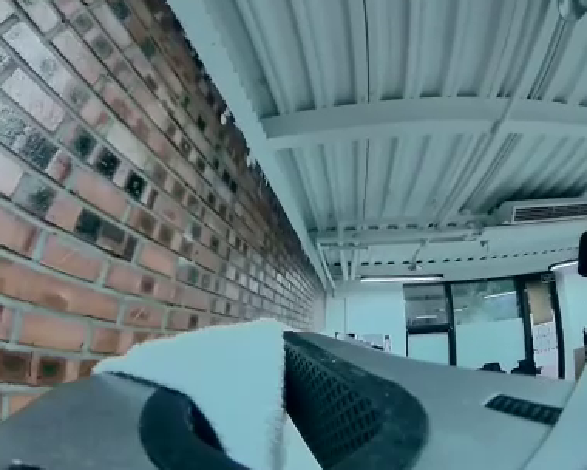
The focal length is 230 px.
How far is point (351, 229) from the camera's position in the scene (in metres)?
2.692

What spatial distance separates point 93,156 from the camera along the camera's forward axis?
30.6cm

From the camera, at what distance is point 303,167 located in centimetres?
180.3

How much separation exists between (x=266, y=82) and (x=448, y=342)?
4.731m

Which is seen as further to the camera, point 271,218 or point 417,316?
point 417,316

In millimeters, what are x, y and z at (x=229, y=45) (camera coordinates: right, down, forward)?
(-302, -941, 923)

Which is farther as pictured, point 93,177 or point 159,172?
point 159,172

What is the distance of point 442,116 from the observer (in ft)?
3.555

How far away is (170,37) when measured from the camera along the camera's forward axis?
0.452 metres

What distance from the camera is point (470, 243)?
3.152m

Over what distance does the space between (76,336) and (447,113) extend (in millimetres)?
1667

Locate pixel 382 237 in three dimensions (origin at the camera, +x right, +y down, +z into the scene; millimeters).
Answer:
(977, 31, 2513)

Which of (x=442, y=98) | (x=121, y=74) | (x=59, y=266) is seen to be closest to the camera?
(x=59, y=266)

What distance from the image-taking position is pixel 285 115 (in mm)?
1317

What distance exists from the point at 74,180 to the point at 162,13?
20.47 inches

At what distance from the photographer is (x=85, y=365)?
27.6 centimetres

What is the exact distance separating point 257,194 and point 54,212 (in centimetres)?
85.7

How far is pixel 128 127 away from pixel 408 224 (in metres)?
2.759

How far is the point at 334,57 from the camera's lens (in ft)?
3.250

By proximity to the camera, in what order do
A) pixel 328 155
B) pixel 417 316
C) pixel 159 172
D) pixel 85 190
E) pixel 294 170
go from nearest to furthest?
pixel 85 190 < pixel 159 172 < pixel 328 155 < pixel 294 170 < pixel 417 316

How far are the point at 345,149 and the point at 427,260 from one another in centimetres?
319.0

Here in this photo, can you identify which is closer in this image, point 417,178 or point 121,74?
point 121,74

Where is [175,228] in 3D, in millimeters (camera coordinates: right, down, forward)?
(-288, -15, 528)
